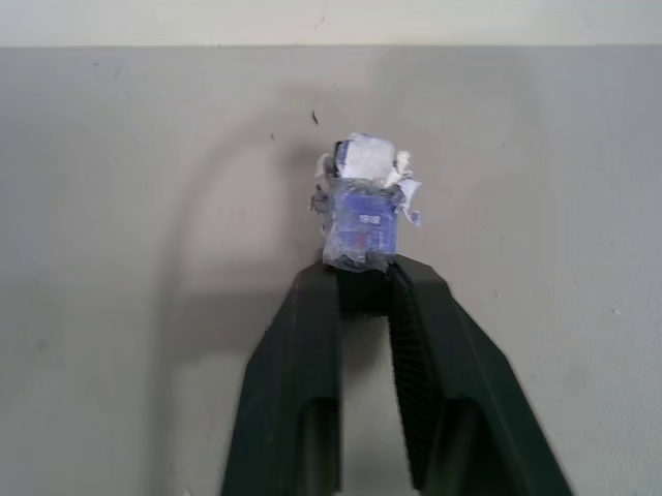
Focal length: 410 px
Q: What distance separates the small crumpled block @ (362, 215) from the camera?
A: 92 millimetres
Q: What distance separates the spot at pixel (343, 94) from the camera?
A: 124 millimetres
Q: What distance separates the spot at pixel (542, 111) from the camera?
A: 127 millimetres
Q: What distance separates the spot at pixel (527, 253) from the camera?
A: 108 millimetres
Q: What distance separates the spot at pixel (292, 207) from the camera?
A: 110 millimetres
Q: What distance separates the spot at pixel (530, 408) from the camera?
A: 61 millimetres
